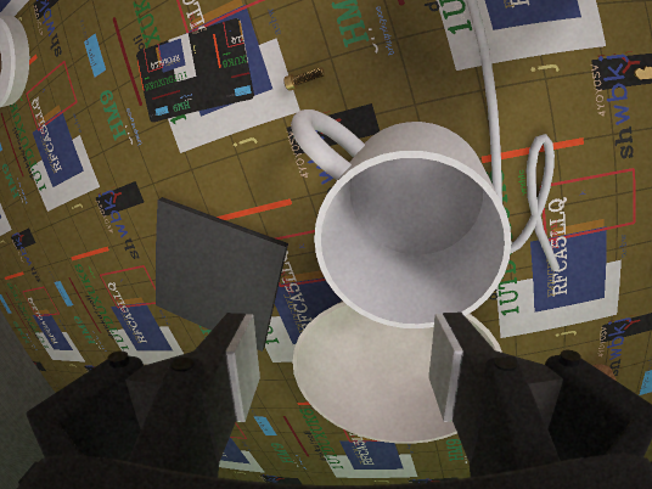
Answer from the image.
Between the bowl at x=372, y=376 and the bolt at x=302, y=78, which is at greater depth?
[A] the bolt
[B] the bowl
[B]
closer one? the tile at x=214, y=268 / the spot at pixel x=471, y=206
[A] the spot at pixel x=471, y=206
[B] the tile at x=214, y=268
[A]
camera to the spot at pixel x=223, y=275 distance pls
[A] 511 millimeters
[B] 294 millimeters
[B]
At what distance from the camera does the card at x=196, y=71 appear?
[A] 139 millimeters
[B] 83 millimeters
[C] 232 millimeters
[C]
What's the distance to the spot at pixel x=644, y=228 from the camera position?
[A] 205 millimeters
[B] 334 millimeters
[A]
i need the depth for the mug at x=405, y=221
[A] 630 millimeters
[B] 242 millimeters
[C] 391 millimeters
[B]
